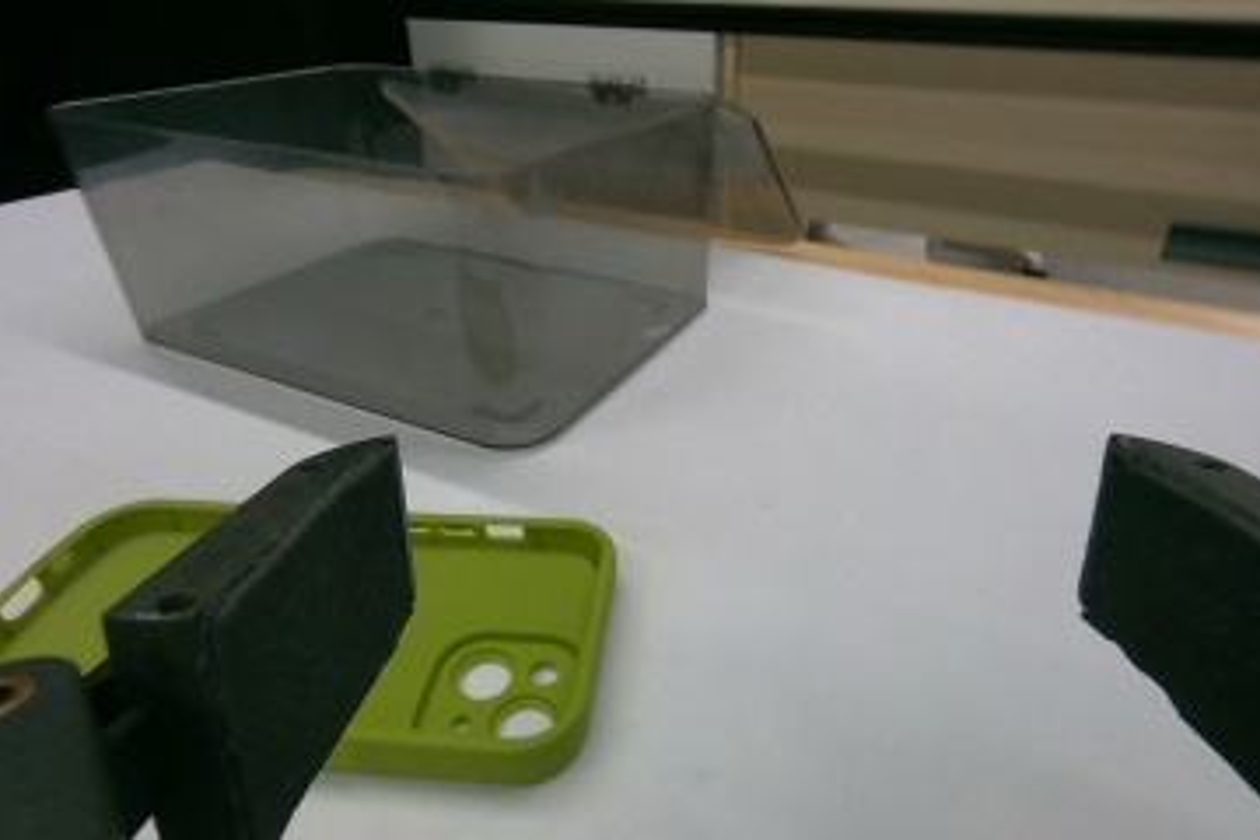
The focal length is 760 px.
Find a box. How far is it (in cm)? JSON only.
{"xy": [407, 236], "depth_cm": 23.7}
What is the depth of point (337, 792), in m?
0.159
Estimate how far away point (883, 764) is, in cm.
16.6
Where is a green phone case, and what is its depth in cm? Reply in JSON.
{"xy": [474, 712], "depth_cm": 17.6}
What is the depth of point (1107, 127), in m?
1.200
